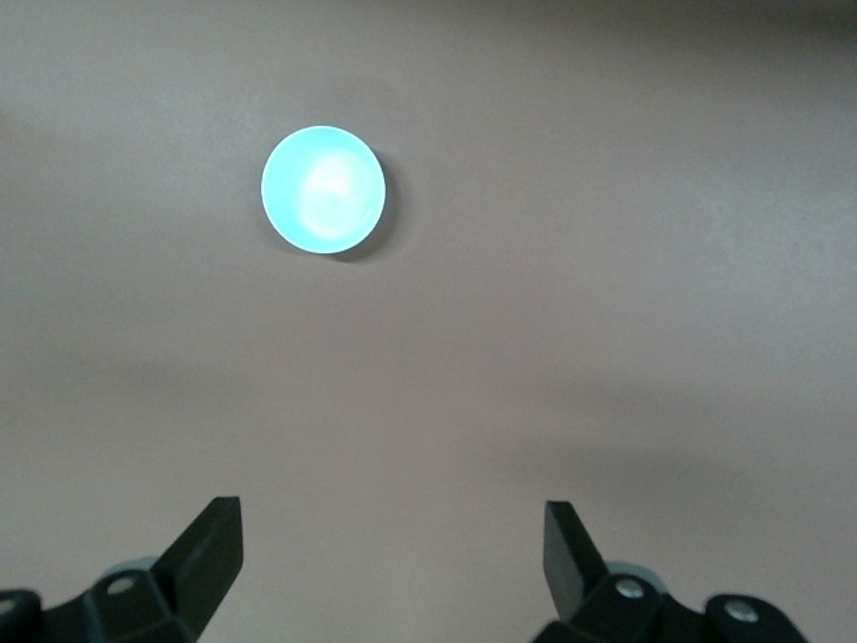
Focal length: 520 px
### How far is the blue bowl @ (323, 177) laterally from where the fingertips are (centimetres)?
9.7 centimeters left

### Give the vertical distance between the gripper's pointing direction and the blue bowl in the hand-mounted camera view. (in centimetres)
16.6 centimeters up

### How much more must the gripper move forward for its fingers to be level with the blue bowl (centimetres)?
39.0 centimeters

